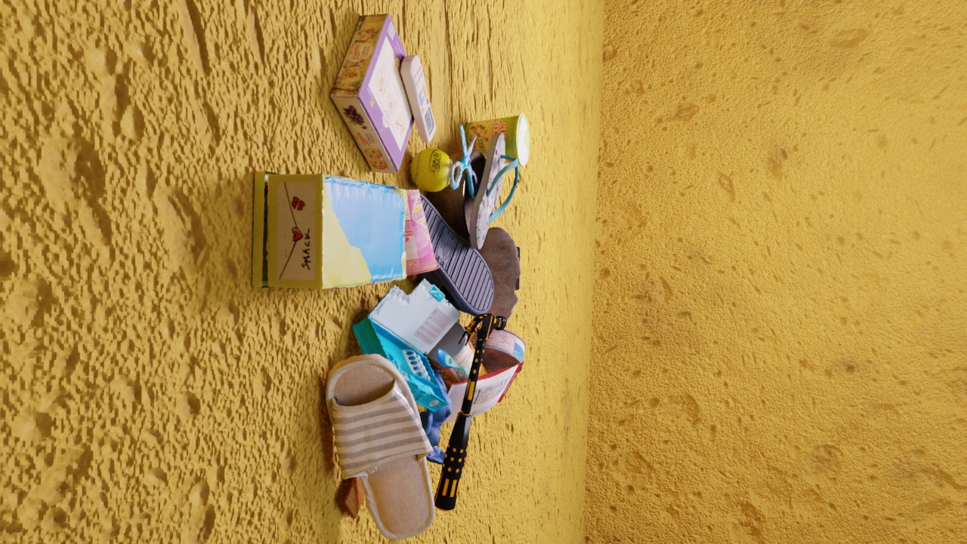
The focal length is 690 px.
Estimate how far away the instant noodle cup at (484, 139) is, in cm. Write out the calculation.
Endpoints: (466, 135), (529, 135)
True size ~ 11.9 cm
Size in pixels = 529 - 466 = 63 px
Depth = focal length * true size / size in pixels = 690 * 11.9 / 63 = 130.3 cm
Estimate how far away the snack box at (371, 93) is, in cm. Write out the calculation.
Endpoints: (363, 16), (380, 172)
True size ~ 20.4 cm
Size in pixels = sqrt((380 - 363)**2 + (172 - 16)**2) = 157 px
Depth = focal length * true size / size in pixels = 690 * 20.4 / 157 = 89.7 cm
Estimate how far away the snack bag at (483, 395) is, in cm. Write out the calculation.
Endpoints: (444, 422), (522, 363)
True size ~ 16.6 cm
Size in pixels = sqrt((522 - 444)**2 + (422 - 363)**2) = 98 px
Depth = focal length * true size / size in pixels = 690 * 16.6 / 98 = 116.9 cm
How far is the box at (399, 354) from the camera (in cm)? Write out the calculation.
Endpoints: (362, 318), (447, 404)
True size ~ 17.2 cm
Size in pixels = sqrt((447 - 362)**2 + (404 - 318)**2) = 121 px
Depth = focal length * true size / size in pixels = 690 * 17.2 / 121 = 98.1 cm
